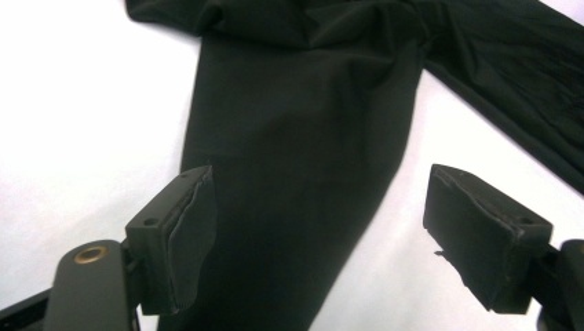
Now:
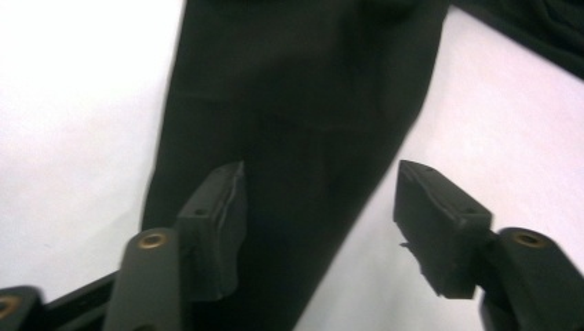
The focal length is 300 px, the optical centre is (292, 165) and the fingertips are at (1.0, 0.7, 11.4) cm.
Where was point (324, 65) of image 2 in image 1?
[319, 123]
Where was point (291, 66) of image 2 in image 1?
[291, 124]
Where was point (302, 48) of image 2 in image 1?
[301, 109]
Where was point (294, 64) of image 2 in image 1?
[294, 122]
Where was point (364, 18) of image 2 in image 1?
[353, 81]
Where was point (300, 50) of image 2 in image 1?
[300, 110]
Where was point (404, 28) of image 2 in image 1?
[385, 91]
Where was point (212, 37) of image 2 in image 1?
[224, 97]
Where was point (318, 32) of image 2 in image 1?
[315, 94]
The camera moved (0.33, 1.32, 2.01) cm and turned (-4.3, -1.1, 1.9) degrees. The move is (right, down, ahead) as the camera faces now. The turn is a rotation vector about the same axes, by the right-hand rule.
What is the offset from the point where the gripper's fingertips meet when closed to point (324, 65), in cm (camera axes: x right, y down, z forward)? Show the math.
Same point in image 1: (319, 123)
Lens distortion: small
Without the rotation = (319, 123) rotated by (4.3, 1.1, -1.9) degrees = (323, 99)
Disparity in y = 99 − 65 = 34 px
Pixels from centre = 99 − 165 = -66 px
Depth = (focal length × move down − pixels from centre × move ahead) / disparity = (300 × 1.32 − (-66) × 2.01) / 34 = (396 − (-132.66)) / 34 = 528.66 / 34 = 15.5 cm
Right of the camera = (x − centre x) × depth / focal length = (324 − 292) × 15.5 / 300 = 1.7 cm
Down from the camera = (y − centre y) × depth / focal length = (65 − 165) × 15.5 / 300 = -5.2 cm
Offset = (right, down, depth) − fingertips = (1.7, -5.2, 15.5) − (1.0, 0.7, 11.4) = (0.7, -5.9, 4.1) cm
Between the fingers? no
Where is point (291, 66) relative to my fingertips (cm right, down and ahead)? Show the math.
Same point in image 1: (291, 124)
Lens distortion: small
Without the rotation = (291, 124) rotated by (4.3, 1.1, -1.9) degrees = (295, 101)
Disparity in y = 101 − 66 = 35 px
Pixels from centre = 101 − 165 = -64 px
Depth = (focal length × move down − pixels from centre × move ahead) / disparity = (300 × 1.32 − (-64) × 2.01) / 35 = (396 − (-128.64)) / 35 = 524.64 / 35 = 15.0 cm
Right of the camera = (x − centre x) × depth / focal length = (291 − 292) × 15.0 / 300 = -0.1 cm
Down from the camera = (y − centre y) × depth / focal length = (66 − 165) × 15.0 / 300 = -5.0 cm
Offset = (right, down, depth) − fingertips = (-0.1, -5.0, 15.0) − (1.0, 0.7, 11.4) = (-1.1, -5.7, 3.6) cm
Between the fingers? no
